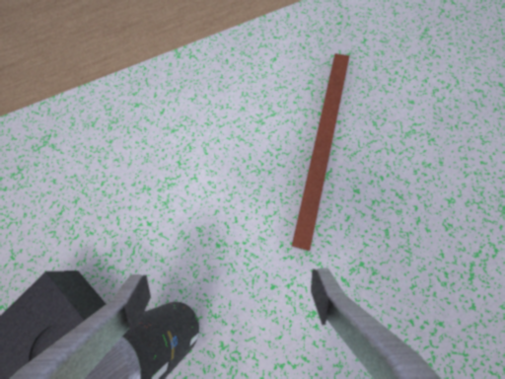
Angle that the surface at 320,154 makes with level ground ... 0°
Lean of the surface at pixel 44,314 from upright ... 90°
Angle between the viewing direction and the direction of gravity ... 17°
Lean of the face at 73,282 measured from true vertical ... 0°
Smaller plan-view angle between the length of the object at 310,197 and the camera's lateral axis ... 75°
